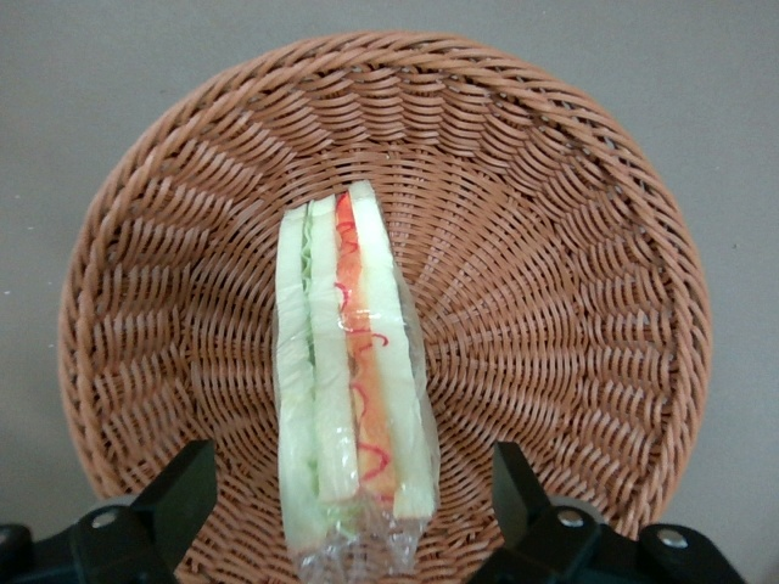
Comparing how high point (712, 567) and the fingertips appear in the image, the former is lower.
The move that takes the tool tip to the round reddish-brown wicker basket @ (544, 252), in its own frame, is 9.2 cm right, 6.2 cm up and 9.4 cm forward.
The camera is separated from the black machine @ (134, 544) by 9.6 cm.
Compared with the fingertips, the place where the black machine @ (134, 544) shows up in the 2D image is lower.
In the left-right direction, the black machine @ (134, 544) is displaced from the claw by 4.1 cm left.
